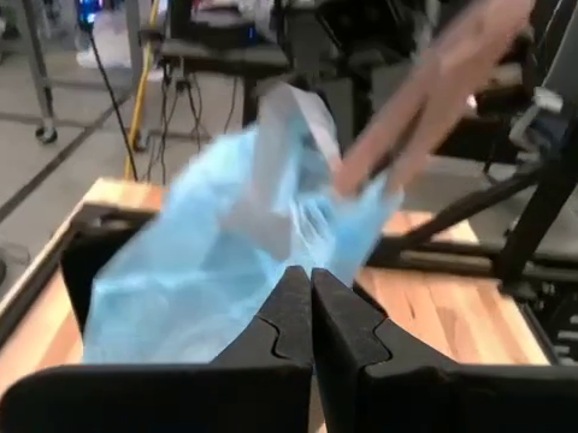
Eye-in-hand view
Prompt: which is deeper the point at (71, 126) or the point at (577, 73)
Tell me briefly.
Response: The point at (71, 126), by depth.

Prompt: which is deeper the point at (536, 152) or the point at (37, 316)
Tell me briefly.
Response: The point at (536, 152), by depth.

Prompt: which is deeper the point at (100, 150) or the point at (243, 58)
Tell me briefly.
Response: The point at (100, 150), by depth.

Prompt: Report the depth value at the point at (110, 245). Tell me briefly.
Response: 31 centimetres.

Prompt: how far away is the point at (243, 58) from the point at (71, 126)
Tell me briefly.
Response: Roughly 227 centimetres in a straight line.

